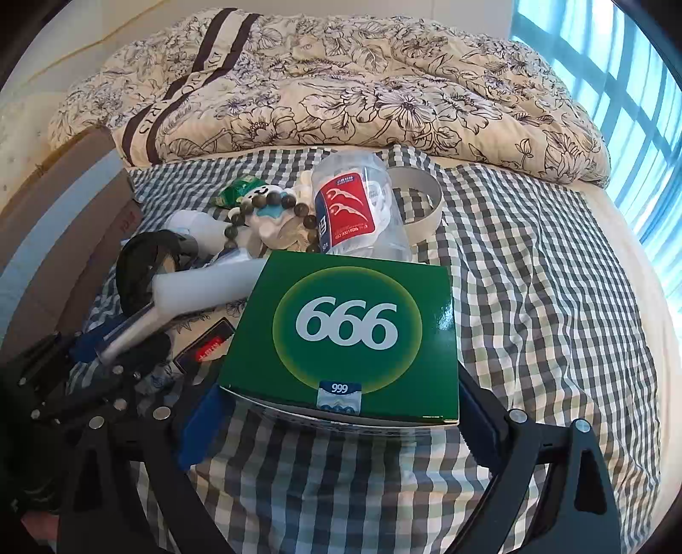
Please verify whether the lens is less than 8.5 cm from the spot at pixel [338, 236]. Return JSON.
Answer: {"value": false}
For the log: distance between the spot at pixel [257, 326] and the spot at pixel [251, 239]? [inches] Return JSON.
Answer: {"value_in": 4.9}
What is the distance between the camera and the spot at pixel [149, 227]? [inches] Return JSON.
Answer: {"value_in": 9.9}
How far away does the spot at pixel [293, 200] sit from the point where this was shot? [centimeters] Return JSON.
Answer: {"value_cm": 19.9}
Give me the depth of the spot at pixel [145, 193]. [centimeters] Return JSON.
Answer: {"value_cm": 30.7}
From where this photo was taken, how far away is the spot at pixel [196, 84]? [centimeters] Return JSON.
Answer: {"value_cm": 42.2}
